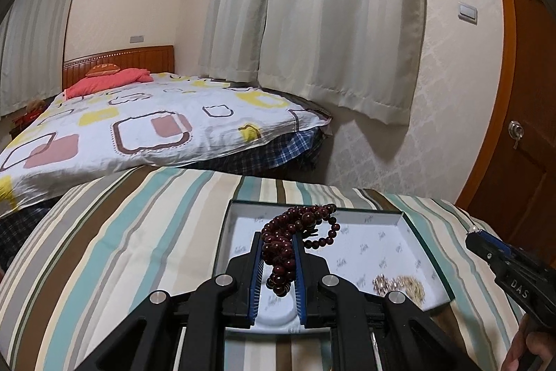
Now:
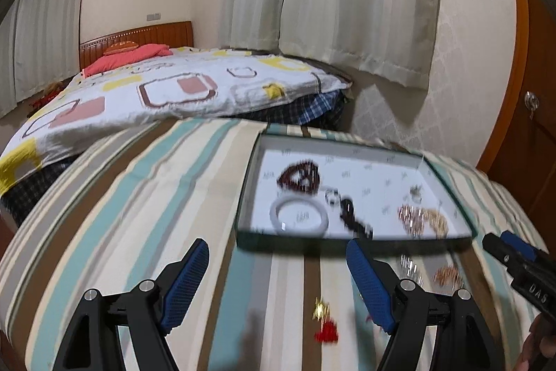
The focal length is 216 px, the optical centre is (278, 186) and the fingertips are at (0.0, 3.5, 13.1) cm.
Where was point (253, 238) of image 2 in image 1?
[225, 331]
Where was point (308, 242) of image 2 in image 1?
[279, 335]
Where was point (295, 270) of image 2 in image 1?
[267, 355]
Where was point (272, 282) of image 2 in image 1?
[246, 368]
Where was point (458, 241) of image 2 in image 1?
[436, 308]
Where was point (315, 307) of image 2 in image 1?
out of view
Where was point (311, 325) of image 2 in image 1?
out of view
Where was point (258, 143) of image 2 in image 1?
[229, 211]
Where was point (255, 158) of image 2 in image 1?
[227, 228]
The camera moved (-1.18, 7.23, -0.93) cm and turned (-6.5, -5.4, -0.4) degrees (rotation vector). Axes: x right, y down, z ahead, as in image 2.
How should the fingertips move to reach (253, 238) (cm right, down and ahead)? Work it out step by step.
Match in image 1: (225, 331)
Lens distortion: too large to triangulate
Depth by eye ≈ 20.2 cm
Right of the camera ≈ -2.4 cm
Down from the camera ≈ 5.0 cm
From the fingertips = (right, down, depth) − fingertips = (-2.4, 5.0, 20.2) − (0.0, 3.5, 13.1) = (-2.4, 1.5, 7.1) cm
Would closing now pinch that exact spot? no
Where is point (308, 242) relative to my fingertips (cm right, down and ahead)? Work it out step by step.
Match in image 1: (279, 335)
Lens distortion: too large to triangulate
Depth by eye ≈ 20.1 cm
Right of the camera ≈ 2.9 cm
Down from the camera ≈ 5.4 cm
From the fingertips = (right, down, depth) − fingertips = (2.9, 5.4, 20.1) − (0.0, 3.5, 13.1) = (2.9, 1.9, 7.0) cm
Would closing now pinch that exact spot? no
